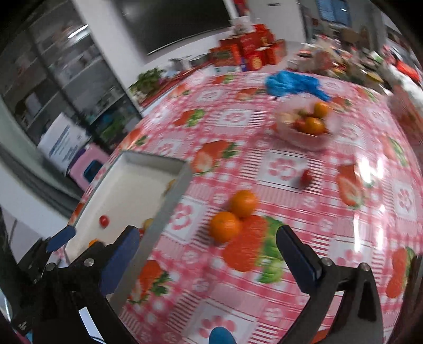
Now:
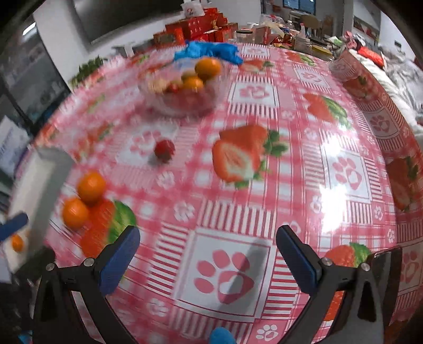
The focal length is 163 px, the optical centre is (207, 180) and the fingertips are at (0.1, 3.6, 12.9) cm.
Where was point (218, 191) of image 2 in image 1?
[344, 211]
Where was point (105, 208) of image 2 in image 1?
[255, 223]
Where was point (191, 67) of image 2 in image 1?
[302, 104]
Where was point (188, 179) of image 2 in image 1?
[325, 202]
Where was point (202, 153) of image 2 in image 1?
[329, 183]
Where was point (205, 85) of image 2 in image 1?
[324, 127]
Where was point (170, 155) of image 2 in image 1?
[309, 183]
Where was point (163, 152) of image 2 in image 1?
[307, 181]
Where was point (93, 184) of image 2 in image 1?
[249, 201]
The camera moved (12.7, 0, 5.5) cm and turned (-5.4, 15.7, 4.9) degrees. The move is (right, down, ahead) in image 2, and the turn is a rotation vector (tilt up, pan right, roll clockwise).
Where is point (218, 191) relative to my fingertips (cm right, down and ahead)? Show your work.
In image 1: (344, 211)
Lens distortion: too large to triangulate
Depth: about 15.1 cm
Right of the camera = (x - centre x) * depth / focal length = (218 - 207) * 15.1 / 163 = 1.0 cm
Down from the camera = (y - centre y) * depth / focal length = (191 - 180) * 15.1 / 163 = 1.0 cm
From the fingertips = (right, down, depth) - fingertips = (1.0, 1.0, 15.1) - (0.1, 3.6, 12.9) = (0.9, -2.6, 2.2) cm
Between the fingers? no
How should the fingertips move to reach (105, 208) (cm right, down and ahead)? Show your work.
In image 1: (255, 223)
Lens distortion: too large to triangulate
Depth: about 15.9 cm
Right of the camera: about -11.7 cm
Down from the camera: about 3.2 cm
From the fingertips = (right, down, depth) - fingertips = (-11.7, 3.2, 15.9) - (0.1, 3.6, 12.9) = (-11.8, -0.4, 3.0) cm
Between the fingers? no
